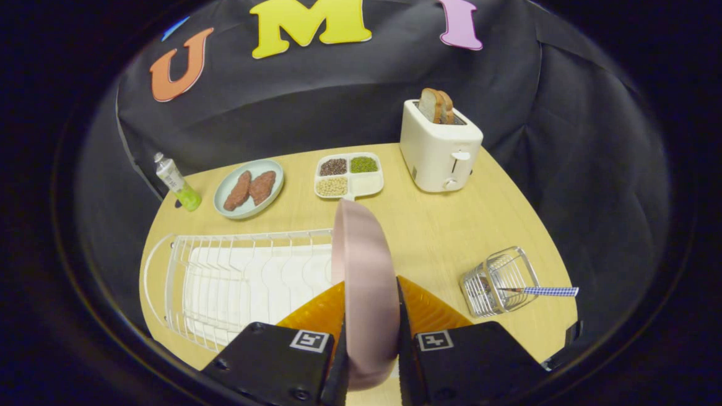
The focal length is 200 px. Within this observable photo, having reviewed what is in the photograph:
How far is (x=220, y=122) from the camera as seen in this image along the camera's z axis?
480 millimetres

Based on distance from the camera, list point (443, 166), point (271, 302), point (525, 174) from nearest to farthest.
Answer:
point (271, 302), point (443, 166), point (525, 174)

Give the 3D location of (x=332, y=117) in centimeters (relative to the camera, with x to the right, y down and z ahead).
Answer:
(-9.3, -30.1, 56.2)

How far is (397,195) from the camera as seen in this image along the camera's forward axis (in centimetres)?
43.4

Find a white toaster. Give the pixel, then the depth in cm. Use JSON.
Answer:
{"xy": [441, 145], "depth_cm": 31.7}

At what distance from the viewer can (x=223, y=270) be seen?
312 mm

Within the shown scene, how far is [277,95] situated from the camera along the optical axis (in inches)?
18.44

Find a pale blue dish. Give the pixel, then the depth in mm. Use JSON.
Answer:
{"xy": [249, 188], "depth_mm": 469}

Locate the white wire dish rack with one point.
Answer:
(235, 280)

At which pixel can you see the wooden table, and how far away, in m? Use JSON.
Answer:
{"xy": [433, 234], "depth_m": 0.351}

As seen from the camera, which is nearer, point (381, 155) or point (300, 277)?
point (300, 277)

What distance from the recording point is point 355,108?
54.6cm

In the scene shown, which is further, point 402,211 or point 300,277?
point 402,211

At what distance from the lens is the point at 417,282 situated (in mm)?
292

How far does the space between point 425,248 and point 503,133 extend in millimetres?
722

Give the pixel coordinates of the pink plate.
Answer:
(366, 272)

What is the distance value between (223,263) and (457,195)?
1.763 ft

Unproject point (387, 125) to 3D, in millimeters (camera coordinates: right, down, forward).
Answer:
(82, -290, 605)

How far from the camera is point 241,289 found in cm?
29.0

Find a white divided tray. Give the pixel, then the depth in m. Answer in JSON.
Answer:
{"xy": [348, 176], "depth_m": 0.478}

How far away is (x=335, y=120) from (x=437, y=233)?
0.477 m

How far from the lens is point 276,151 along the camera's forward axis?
62.2cm

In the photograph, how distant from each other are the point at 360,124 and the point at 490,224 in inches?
19.68
